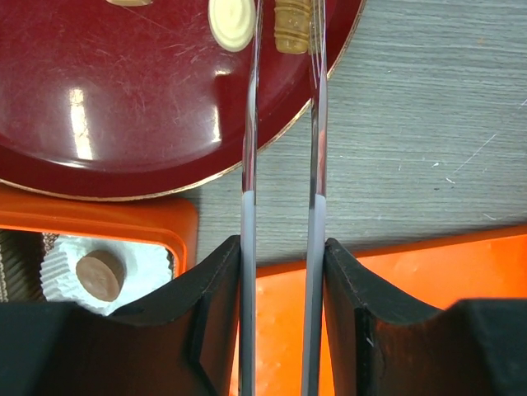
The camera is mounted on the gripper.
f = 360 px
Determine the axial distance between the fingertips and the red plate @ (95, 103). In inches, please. 4.0 inches.
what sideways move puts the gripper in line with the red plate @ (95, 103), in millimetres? Left by 113 millimetres.
